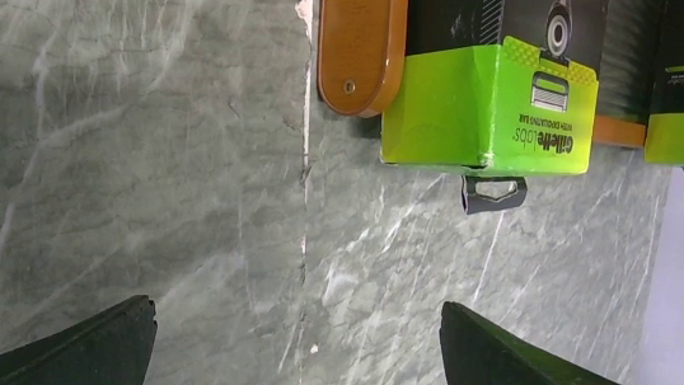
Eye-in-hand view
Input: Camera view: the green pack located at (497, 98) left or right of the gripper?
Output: right
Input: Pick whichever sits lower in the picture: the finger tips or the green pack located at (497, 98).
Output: the finger tips
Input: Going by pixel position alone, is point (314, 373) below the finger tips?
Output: yes
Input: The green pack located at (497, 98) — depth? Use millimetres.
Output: 183 millimetres
